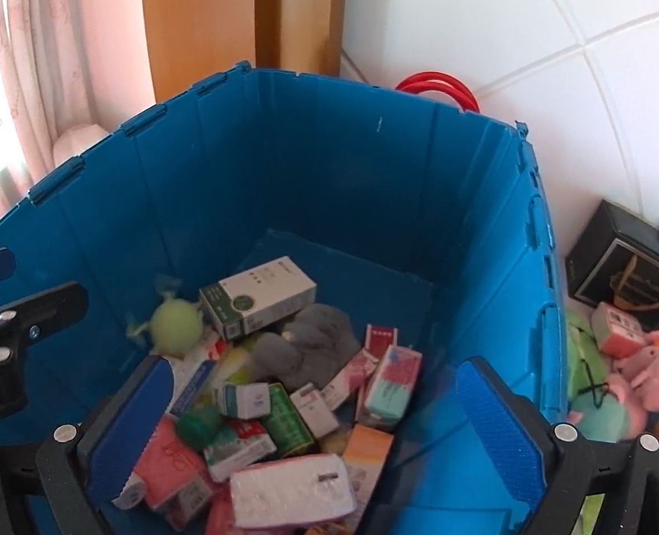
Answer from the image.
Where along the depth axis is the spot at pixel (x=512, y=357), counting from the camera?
177 mm
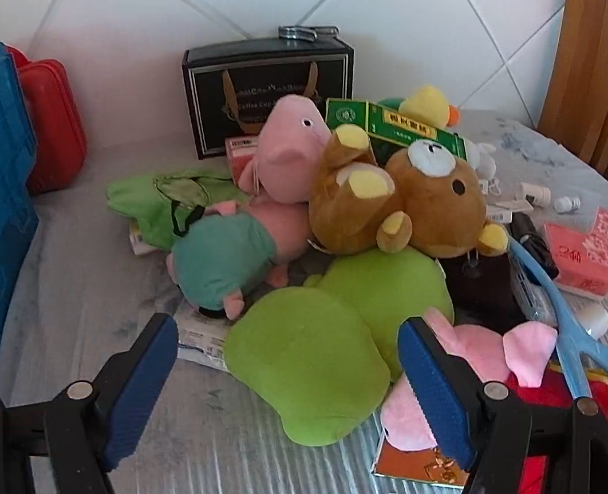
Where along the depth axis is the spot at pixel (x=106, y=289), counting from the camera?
380 mm
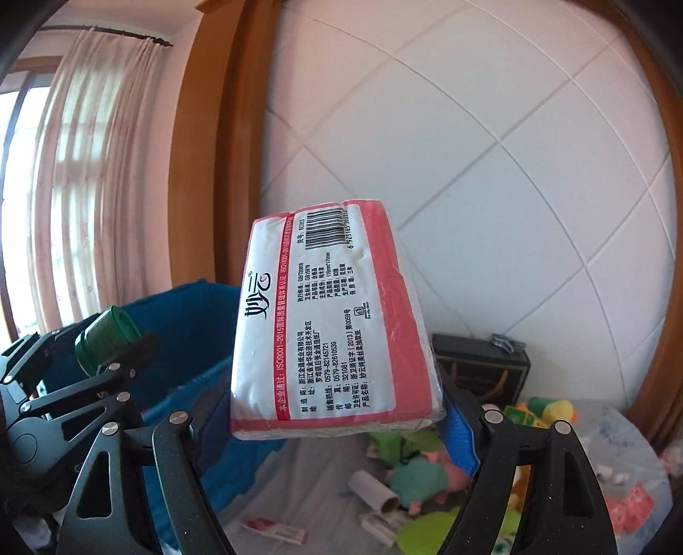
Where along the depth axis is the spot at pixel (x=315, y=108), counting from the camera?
694 mm
